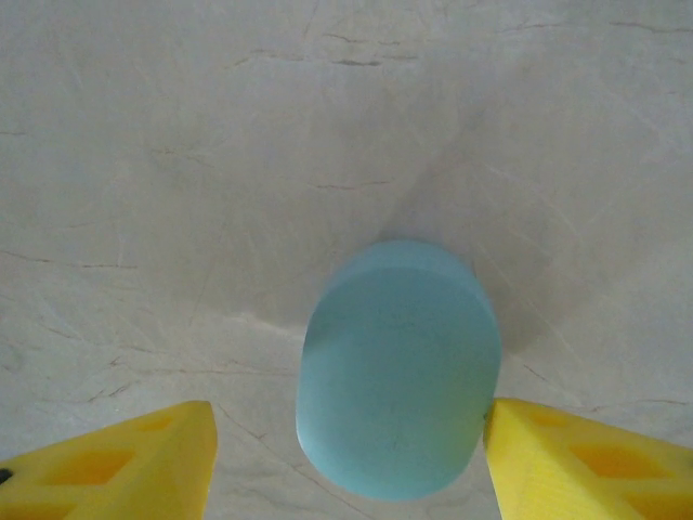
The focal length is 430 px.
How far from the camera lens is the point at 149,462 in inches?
2.58

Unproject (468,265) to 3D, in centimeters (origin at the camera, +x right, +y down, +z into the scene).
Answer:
(3.0, 0.1, 10.2)

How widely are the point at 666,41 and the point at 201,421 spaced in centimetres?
11.7

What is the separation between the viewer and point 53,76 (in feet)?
0.335

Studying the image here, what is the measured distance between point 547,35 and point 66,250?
0.130 m

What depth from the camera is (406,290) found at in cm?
8.2

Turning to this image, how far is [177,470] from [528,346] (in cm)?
8.4

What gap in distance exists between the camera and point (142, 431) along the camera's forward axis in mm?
75

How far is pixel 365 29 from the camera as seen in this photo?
0.088 meters

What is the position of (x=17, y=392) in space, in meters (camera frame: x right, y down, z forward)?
(-0.107, 0.043, 0.139)

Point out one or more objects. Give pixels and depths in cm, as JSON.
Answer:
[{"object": "teal charging case", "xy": [399, 374], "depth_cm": 8.4}]

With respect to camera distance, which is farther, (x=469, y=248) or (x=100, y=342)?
(x=100, y=342)

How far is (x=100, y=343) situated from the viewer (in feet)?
0.417

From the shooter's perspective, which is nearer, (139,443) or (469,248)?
(139,443)

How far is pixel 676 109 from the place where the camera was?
0.277ft

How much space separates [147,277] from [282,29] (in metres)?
0.073

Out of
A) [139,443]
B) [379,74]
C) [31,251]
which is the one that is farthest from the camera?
[31,251]

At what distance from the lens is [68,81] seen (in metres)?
0.102
